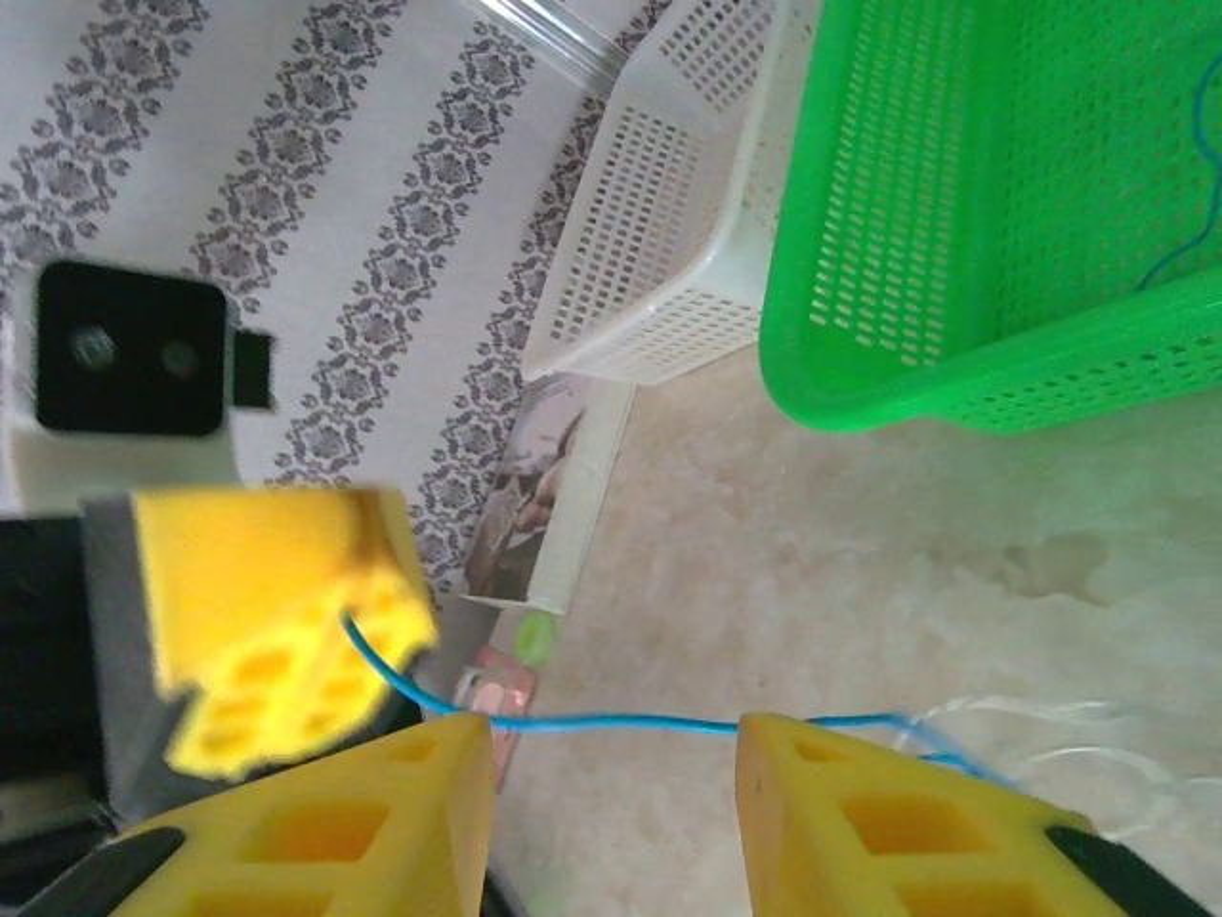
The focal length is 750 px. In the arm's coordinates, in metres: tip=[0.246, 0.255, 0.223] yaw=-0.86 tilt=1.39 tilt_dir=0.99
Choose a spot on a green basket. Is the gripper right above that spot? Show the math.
Green basket: pixel (999, 167)
Spot straight below the gripper: right of the picture
Error right in the picture ≈ 0.054 m (measured in the arm's xy plane; from this camera angle, the point appears left of the landing spot)
Error up in the picture ≈ 0.327 m
Picture right, in the arm's axes = (cos(yaw), sin(yaw)) = (cos(-0.86), sin(-0.86)) = (0.652, -0.758)
Picture up, in the arm's axes = (-sin(yaw), cos(yaw)) = (0.758, 0.652)
Move = error right × picture right + error up × picture up = 0.054 × (0.652, -0.758) + 0.327 × (0.758, 0.652) = (0.283, 0.172) m
Target = tip + move = (0.246, 0.255) + (0.283, 0.172) = (0.529, 0.427) m
Length of the move = √(0.283² + 0.172²) = 0.331 m
Lined up (within 0.02 m)? 0.331 ≥ 0.02, so no
